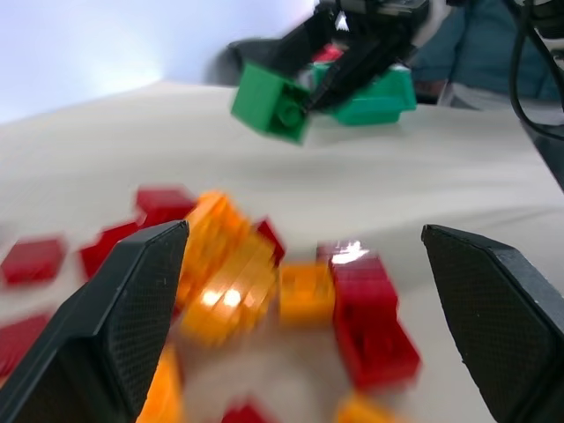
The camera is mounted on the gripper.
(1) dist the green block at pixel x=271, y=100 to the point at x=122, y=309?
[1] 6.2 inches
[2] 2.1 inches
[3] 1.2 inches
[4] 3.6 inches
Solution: [1] 6.2 inches
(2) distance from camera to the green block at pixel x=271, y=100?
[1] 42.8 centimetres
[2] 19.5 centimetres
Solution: [2] 19.5 centimetres
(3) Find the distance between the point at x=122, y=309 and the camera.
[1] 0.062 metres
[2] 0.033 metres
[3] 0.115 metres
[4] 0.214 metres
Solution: [1] 0.062 metres
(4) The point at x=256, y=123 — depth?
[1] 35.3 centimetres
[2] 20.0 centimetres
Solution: [2] 20.0 centimetres
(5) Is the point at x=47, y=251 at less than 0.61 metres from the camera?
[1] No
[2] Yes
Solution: [2] Yes
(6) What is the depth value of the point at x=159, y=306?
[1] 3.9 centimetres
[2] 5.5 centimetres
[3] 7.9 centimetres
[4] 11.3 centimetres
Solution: [3] 7.9 centimetres
